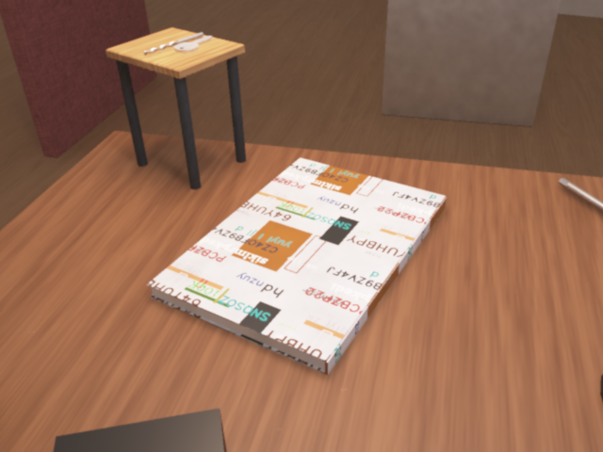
Ranking the book at (302, 261) and the key at (191, 45) by distance from the camera, which comes out farther? Tell me briefly.
=> The key, it's more distant.
Need depth of the surface at (197, 181) from the camera. Answer in cm. Round it. Tell me briefly.
=> The camera is 56 centimeters from the surface at (197, 181).
Does the surface at (204, 421) fall at a range of less than 61 centimeters from the camera? Answer yes or no.
=> Yes
Depth reading at the surface at (220, 428) (cm)? Round it. Tell me briefly.
=> The surface at (220, 428) sits about 29 centimeters away.
